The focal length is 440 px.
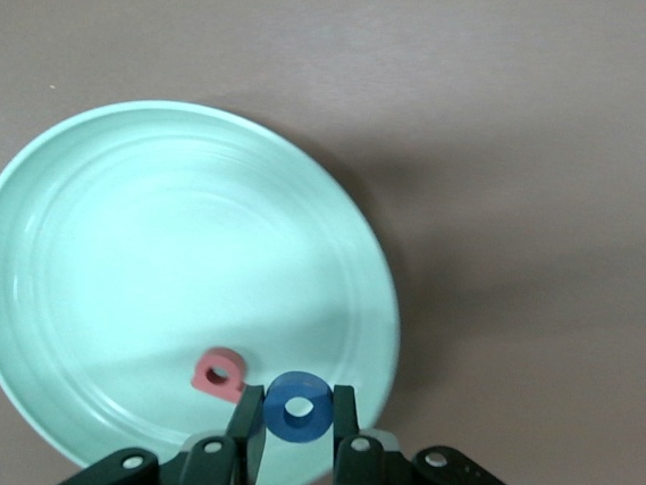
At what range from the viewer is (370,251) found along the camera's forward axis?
0.183 metres

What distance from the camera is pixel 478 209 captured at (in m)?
0.195

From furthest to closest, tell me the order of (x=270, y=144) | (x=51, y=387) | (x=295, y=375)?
1. (x=51, y=387)
2. (x=270, y=144)
3. (x=295, y=375)

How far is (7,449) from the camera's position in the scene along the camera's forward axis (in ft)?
0.840

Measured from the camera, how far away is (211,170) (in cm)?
19.4

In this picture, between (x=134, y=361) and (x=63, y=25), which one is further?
(x=134, y=361)

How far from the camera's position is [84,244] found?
210 mm

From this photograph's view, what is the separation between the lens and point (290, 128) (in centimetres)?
19.4

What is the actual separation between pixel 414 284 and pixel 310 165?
77mm

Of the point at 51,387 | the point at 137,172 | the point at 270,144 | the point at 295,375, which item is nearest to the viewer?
the point at 295,375

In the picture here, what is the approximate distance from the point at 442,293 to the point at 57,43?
0.678 ft

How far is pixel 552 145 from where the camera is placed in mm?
186

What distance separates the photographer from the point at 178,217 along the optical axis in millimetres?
204

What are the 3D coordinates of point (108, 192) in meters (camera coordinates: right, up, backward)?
(-0.099, 0.023, -0.202)

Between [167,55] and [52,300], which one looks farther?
[52,300]

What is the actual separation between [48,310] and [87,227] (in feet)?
0.159

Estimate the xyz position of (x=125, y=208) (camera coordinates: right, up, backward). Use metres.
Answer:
(-0.092, 0.016, -0.204)

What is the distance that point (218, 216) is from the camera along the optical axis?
7.94 inches

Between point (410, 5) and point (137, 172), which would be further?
point (137, 172)

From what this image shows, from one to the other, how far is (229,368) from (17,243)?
0.115 m

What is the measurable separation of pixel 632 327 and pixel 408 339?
104mm

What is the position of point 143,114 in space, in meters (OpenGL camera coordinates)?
(-0.072, 0.051, -0.175)

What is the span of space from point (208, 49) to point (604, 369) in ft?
0.773
